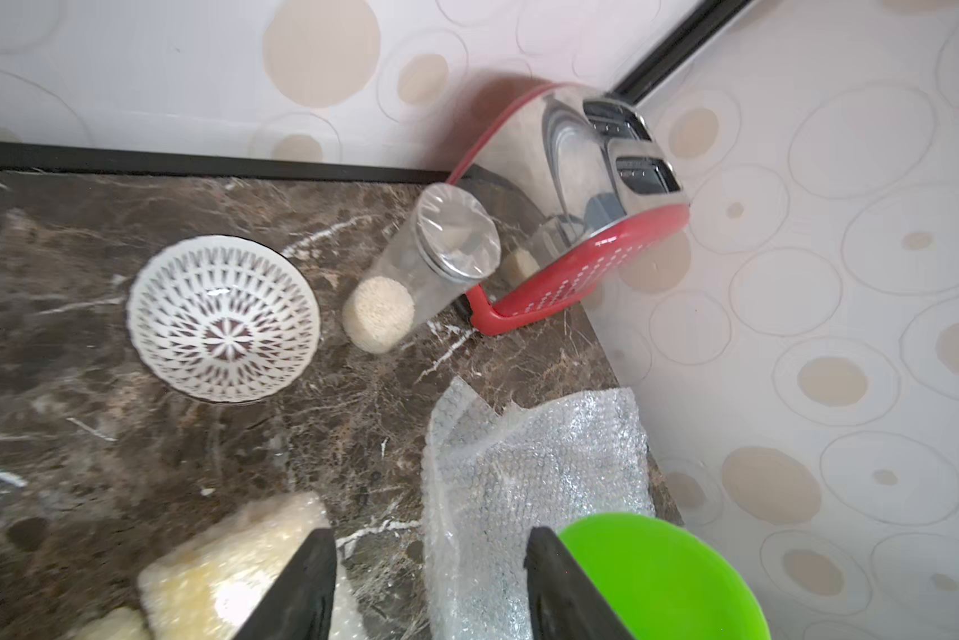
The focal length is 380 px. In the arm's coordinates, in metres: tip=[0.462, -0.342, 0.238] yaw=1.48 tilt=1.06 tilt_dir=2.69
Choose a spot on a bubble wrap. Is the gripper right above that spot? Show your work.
Bubble wrap: pixel (549, 465)
Going straight down, the gripper lands at: (261, 548)
Error right in the image: about 0.295 m
Error up in the image: about 0.077 m
Image right, in the arm's axes = (cos(yaw), sin(yaw)) = (cos(1.48), sin(1.48)) = (0.091, 0.996)
Image up, in the arm's axes = (-sin(yaw), cos(yaw)) = (-0.996, 0.091)
Move = error right * image right + error up * image up = 0.295 * (0.091, 0.996) + 0.077 * (-0.996, 0.091) = (-0.050, 0.301) m
Goal = tip + move = (0.462, -0.342) + (-0.050, 0.301) = (0.412, -0.041) m
Length of the move = sqrt((-0.050)^2 + 0.301^2) = 0.305 m
Lined up (within 0.02 m)? 0.305 >= 0.02, so no
